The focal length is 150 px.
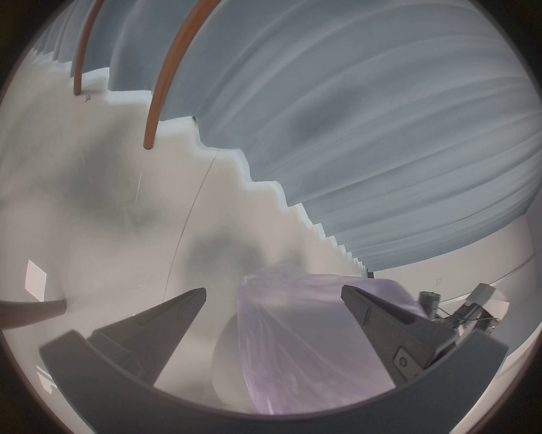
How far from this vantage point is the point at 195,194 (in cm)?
37.9

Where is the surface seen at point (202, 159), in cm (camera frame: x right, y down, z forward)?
(-21.7, -18.4, 42.1)

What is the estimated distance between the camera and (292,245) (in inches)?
25.52

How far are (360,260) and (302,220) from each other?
1054mm

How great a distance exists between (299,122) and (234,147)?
236 mm

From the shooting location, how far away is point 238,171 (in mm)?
527

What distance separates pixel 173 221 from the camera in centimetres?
31.6

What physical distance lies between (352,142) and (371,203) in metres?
0.299

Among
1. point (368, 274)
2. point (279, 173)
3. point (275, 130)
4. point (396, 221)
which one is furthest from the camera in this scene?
point (368, 274)

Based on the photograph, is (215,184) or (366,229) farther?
(366,229)

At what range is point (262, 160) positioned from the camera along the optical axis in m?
0.478

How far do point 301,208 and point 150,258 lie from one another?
68.5 centimetres

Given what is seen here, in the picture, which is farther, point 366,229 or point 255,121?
point 366,229

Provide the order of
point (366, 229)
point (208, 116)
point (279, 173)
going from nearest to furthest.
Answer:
point (208, 116), point (279, 173), point (366, 229)

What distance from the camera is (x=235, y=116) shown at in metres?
0.320

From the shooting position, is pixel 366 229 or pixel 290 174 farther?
pixel 366 229

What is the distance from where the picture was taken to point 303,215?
78.1 cm

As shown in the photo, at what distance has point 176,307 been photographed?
6.0cm

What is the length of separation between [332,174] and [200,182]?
1.487ft

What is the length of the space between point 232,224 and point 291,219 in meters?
0.331

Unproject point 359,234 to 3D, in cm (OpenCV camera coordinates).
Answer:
(60.3, 11.7, 90.4)

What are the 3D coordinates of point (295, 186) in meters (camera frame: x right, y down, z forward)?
(0.105, -0.133, 0.615)

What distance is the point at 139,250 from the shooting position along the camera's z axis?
0.241 m
